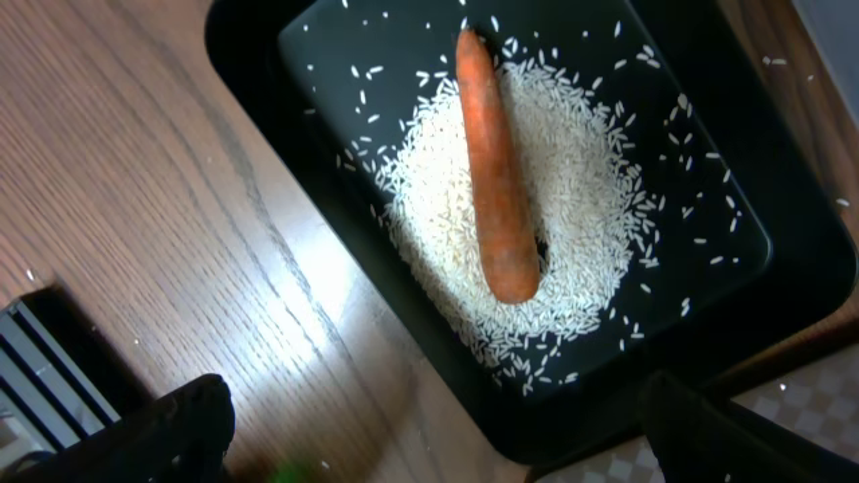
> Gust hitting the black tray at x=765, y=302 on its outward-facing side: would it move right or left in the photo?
left
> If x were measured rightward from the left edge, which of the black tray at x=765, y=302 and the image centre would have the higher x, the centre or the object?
the object
